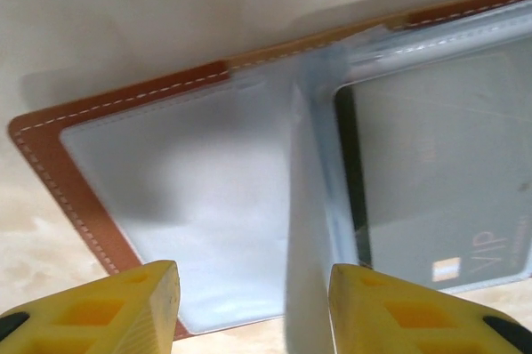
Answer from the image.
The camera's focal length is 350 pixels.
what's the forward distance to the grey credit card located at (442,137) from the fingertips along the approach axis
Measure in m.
That'd be 0.011m.
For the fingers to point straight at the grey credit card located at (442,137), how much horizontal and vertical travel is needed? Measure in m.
Go 0.047m to the right and 0.037m up.
